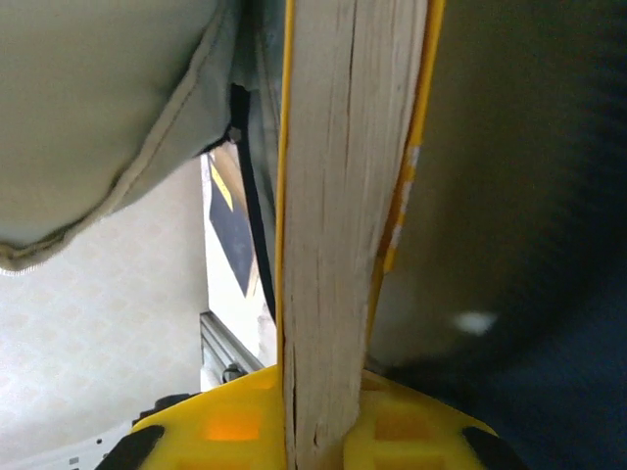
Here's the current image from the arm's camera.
The distance from the camera to the point at (31,426) is 65.5 cm.
The distance from the camera to the point at (163,260) is 73.0 cm.
The distance from the camera to the point at (183,301) is 76.1 cm.
The distance from the camera to the point at (331,427) is 6.4 cm.
The distance from the camera to the point at (320,395) is 6.3 cm.
